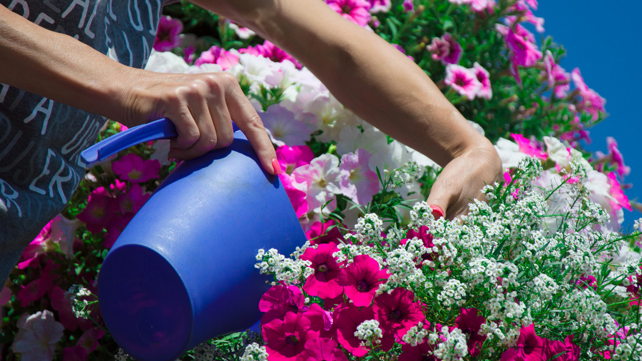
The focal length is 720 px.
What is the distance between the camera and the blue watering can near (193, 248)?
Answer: 64.0 centimeters.
